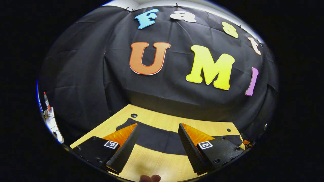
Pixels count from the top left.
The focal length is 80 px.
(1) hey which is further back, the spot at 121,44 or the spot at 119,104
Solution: spot at 119,104
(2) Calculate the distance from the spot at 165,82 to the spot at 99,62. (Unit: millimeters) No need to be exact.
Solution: 668
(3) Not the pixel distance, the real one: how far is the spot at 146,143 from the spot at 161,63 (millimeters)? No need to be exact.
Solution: 582
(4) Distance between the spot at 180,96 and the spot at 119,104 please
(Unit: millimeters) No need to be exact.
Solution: 627
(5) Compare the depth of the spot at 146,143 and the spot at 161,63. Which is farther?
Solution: spot at 161,63
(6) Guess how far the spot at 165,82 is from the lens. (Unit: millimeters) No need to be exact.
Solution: 559
